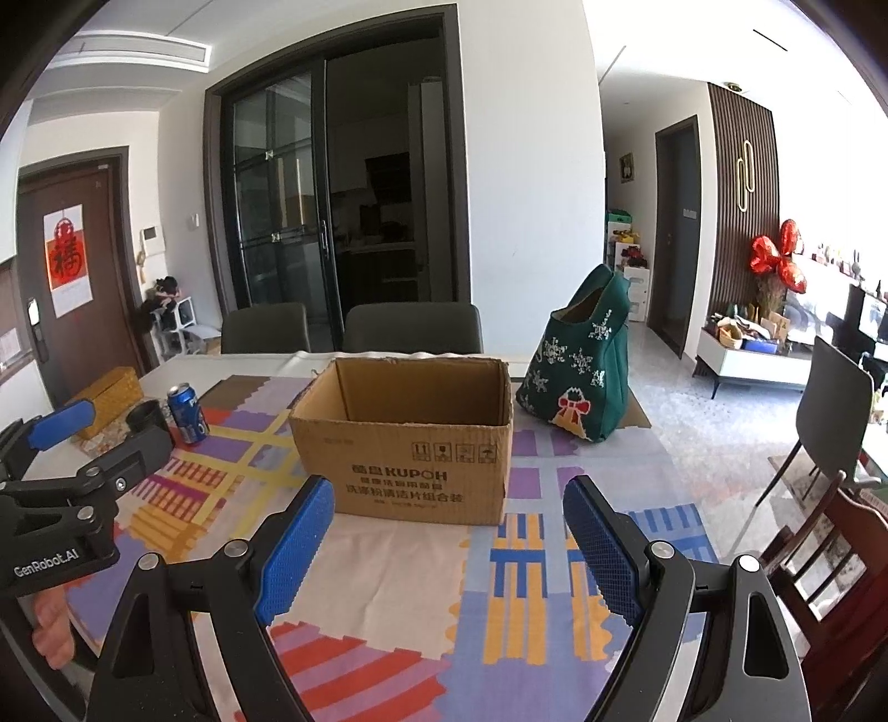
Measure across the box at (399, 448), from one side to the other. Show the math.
Real size: about 20.2 cm
Edges: (396, 518), (404, 359)
Size in pixels = sqrt((404 - 396)^2 + (518 - 359)^2) = 159 px
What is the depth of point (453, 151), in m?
1.219
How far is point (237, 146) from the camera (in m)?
1.379
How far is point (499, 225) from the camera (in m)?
1.351
